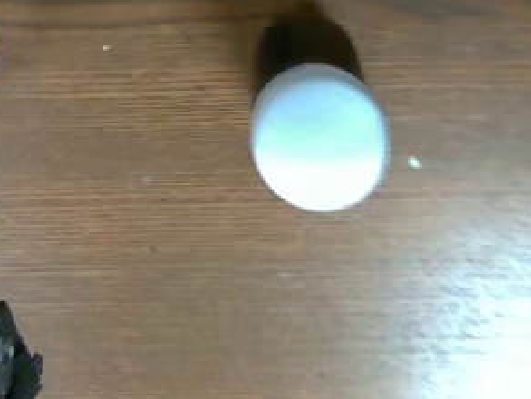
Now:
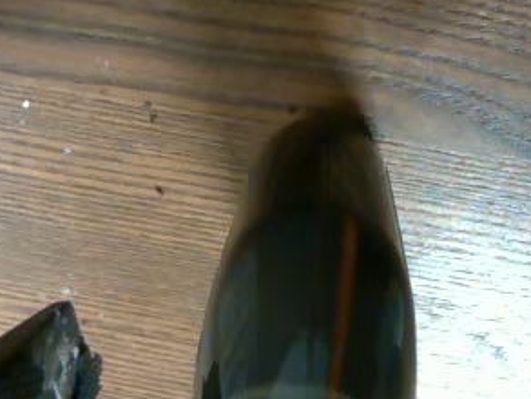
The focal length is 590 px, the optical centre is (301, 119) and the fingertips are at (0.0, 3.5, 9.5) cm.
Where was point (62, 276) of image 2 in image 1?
[143, 168]
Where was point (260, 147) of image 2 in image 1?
[259, 45]
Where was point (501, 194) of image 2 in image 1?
[418, 46]
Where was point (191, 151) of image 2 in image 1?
[216, 57]
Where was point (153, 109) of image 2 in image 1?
[187, 34]
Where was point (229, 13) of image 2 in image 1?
out of view
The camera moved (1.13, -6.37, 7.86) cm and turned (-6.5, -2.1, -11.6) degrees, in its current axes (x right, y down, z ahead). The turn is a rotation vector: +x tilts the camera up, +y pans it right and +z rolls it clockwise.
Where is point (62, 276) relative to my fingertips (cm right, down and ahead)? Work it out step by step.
Match in image 1: (143, 168)
Lens distortion: small
Corrected for the turn = (143, 168) rotated by (6.5, 2.1, 11.6) degrees = (166, 71)
Parallax in y = 71 - 276 = -205 px
Pixels from centre = 71 - 119 = -48 px
Depth = (focal length * move down - pixels from centre * move ahead) / parallax = (590 * (-6.37) - (-48) * 7.86) / (-205) = (-3758.3 - (-377.28)) / (-205) = -3381.02 / (-205) = 16.5 cm
Right of the camera = (x - centre x) * depth / focal length = (62 - 301) * 16.5 / 590 = -6.7 cm
Down from the camera = (y - centre y) * depth / focal length = (276 - 119) * 16.5 / 590 = 4.4 cm
From the fingertips = (right, down, depth) - fingertips = (-6.7, 4.4, 16.5) - (0.0, 3.5, 9.5) = (-6.7, 0.9, 7.0) cm
Would closing now pinch that exact spot? no
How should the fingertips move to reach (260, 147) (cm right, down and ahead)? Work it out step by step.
Match in image 1: (259, 45)
Lens distortion: small
Corrected for the turn = (259, 45) rotated by (6.5, 2.1, 11.6) degrees = (303, -29)
Parallax in y = -29 - 147 = -176 px
Pixels from centre = -29 - 119 = -148 px
Depth = (focal length * move down - pixels from centre * move ahead) / parallax = (590 * (-6.37) - (-148) * 7.86) / (-176) = (-3758.3 - (-1163.28)) / (-176) = -2595.02 / (-176) = 14.7 cm
Right of the camera = (x - centre x) * depth / focal length = (260 - 301) * 14.7 / 590 = -1.0 cm
Down from the camera = (y - centre y) * depth / focal length = (147 - 119) * 14.7 / 590 = 0.7 cm
From the fingertips = (right, down, depth) - fingertips = (-1.0, 0.7, 14.7) - (0.0, 3.5, 9.5) = (-1.0, -2.8, 5.2) cm
Would closing now pinch that exact spot? no
